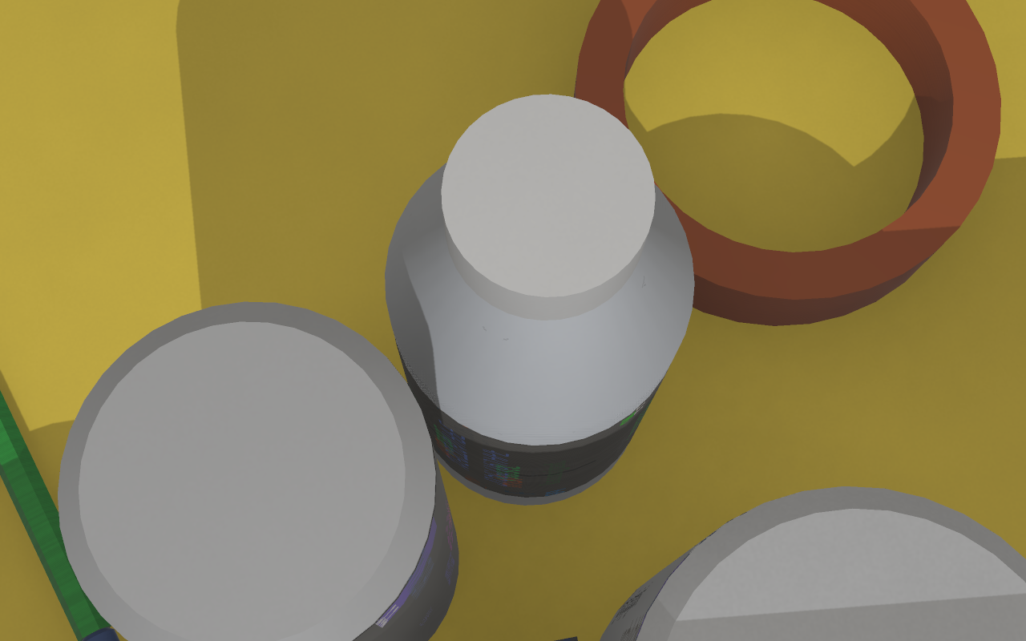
The straight-line distance between pixel (x=581, y=495) and the can located at (x=257, y=486) is 145 millimetres.
The can located at (x=257, y=486) sits 200 millimetres from the camera.
Pixel (x=953, y=276) sits 348 millimetres from the camera.
The vector from pixel (x=765, y=510) to the bottle located at (x=538, y=298) has a length of 55 millimetres.
